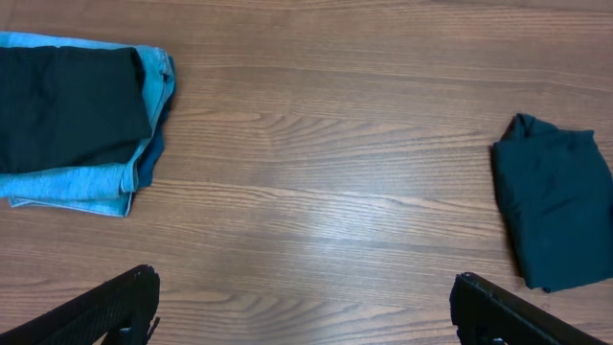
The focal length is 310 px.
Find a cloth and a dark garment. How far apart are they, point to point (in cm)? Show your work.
Cloth: pixel (92, 190), depth ≈ 42.1 cm
Dark garment: pixel (75, 123), depth ≈ 39.5 cm
Offset in the image plane ≈ 8.7 cm
Depth offset = 42.1 − 39.5 = 2.6 cm
Straight-line distance = √(offset in the image plane² + depth offset²) = √(8.7² + 2.6²) = 9.1 cm
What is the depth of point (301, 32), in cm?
55.6
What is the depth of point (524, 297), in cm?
45.6
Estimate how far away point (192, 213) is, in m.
0.480
